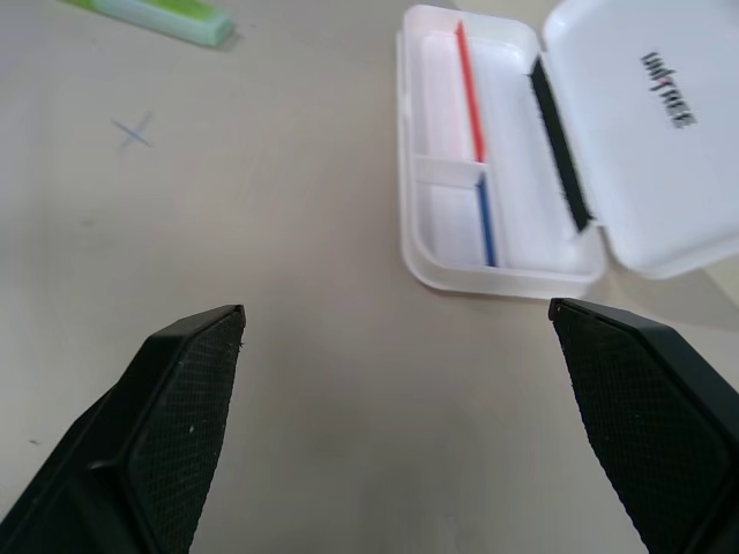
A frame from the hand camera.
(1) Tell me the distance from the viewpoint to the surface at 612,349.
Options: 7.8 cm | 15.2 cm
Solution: 7.8 cm
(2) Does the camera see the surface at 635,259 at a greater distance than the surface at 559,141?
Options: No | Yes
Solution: No
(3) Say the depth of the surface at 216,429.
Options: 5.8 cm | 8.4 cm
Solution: 8.4 cm
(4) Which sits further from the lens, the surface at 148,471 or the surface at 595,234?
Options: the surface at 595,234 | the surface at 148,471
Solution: the surface at 595,234
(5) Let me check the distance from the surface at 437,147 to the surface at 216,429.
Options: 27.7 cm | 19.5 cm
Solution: 19.5 cm
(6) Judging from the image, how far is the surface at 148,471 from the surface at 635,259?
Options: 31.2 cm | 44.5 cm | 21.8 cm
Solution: 21.8 cm
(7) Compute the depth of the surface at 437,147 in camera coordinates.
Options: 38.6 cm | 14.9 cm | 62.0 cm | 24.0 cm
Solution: 24.0 cm
